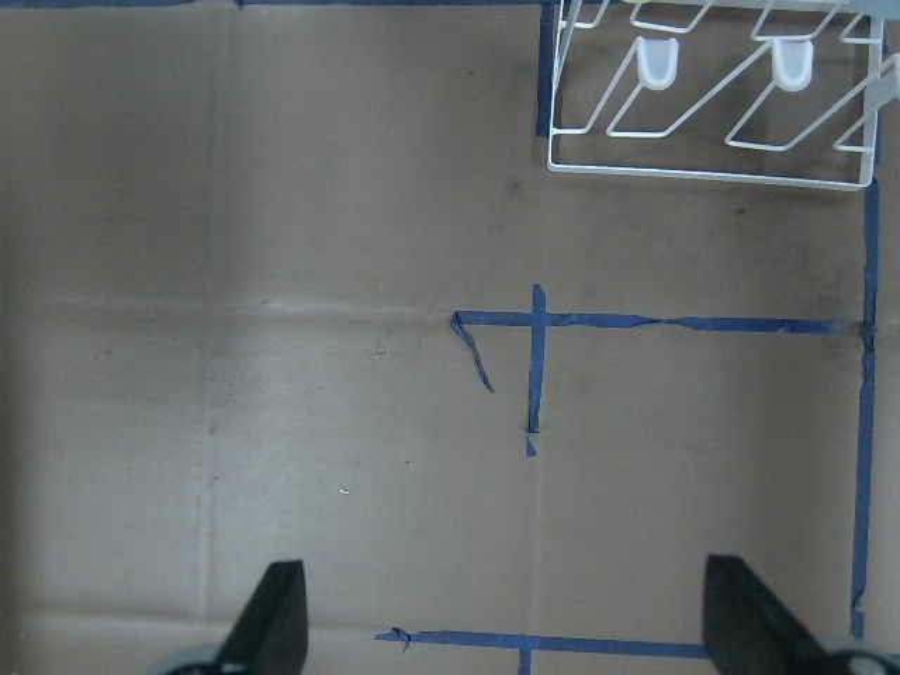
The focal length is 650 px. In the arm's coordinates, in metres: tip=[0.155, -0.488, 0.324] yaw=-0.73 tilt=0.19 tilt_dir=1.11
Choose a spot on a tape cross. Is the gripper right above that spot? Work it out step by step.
Tape cross: pixel (535, 366)
Going straight down, the gripper lands at: (494, 446)
Offset right in the picture ≈ 0.032 m
Offset up in the picture ≈ 0.059 m
Picture right, in the arm's axes = (cos(yaw), sin(yaw)) = (cos(-0.73), sin(-0.73)) = (0.745, -0.667)
Picture up, in the arm's axes = (-sin(yaw), cos(yaw)) = (0.667, 0.745)
Move = offset right × picture right + offset up × picture up = 0.032 × (0.745, -0.667) + 0.059 × (0.667, 0.745) = (0.063, 0.023) m
New position = tip + move = (0.155, -0.488) + (0.063, 0.023) = (0.218, -0.465) m
Length of the move = √(0.063² + 0.023²) = 0.067 m
Lined up (within 0.02 m)? 0.067 ≥ 0.02, so no
